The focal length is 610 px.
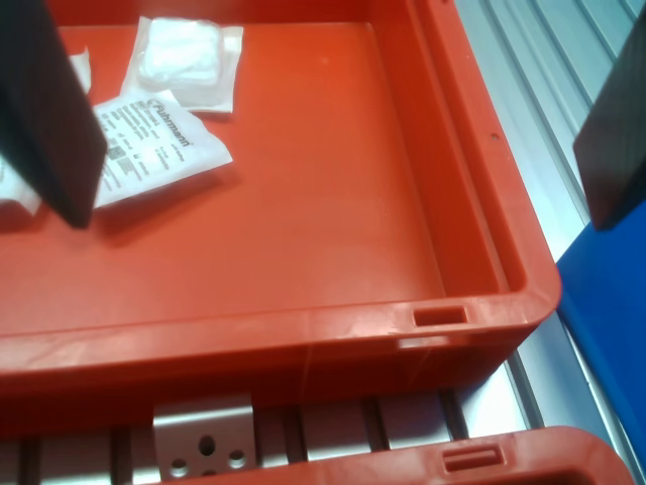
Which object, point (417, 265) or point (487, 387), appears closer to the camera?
point (487, 387)

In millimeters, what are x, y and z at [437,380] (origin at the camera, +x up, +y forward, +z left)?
(-69, 295, -55)

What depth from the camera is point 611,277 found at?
0.303m

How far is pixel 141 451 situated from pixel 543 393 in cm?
20.0

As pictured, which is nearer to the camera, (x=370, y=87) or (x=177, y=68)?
(x=177, y=68)

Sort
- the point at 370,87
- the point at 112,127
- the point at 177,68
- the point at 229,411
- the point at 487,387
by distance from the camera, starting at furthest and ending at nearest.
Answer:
the point at 370,87 > the point at 177,68 > the point at 112,127 > the point at 487,387 > the point at 229,411

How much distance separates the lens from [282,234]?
352 mm

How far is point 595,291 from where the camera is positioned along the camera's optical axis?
0.317 m

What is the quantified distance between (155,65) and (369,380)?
230mm

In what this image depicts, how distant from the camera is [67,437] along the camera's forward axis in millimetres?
281

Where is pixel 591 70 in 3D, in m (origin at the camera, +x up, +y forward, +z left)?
(0.122, 0.458, -0.198)

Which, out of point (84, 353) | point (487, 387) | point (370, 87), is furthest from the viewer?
point (370, 87)

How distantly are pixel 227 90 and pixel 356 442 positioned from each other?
232mm

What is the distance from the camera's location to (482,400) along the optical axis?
31.3 cm

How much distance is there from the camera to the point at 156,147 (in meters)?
0.339

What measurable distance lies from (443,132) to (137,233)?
6.94 inches

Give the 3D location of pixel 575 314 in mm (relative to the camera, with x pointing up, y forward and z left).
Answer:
(-42, 333, -136)

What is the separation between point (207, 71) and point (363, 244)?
14.5cm

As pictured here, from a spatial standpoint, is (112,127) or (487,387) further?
(112,127)

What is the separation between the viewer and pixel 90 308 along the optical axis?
1.034ft

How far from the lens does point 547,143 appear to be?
41.4cm

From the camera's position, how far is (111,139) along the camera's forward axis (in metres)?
0.335
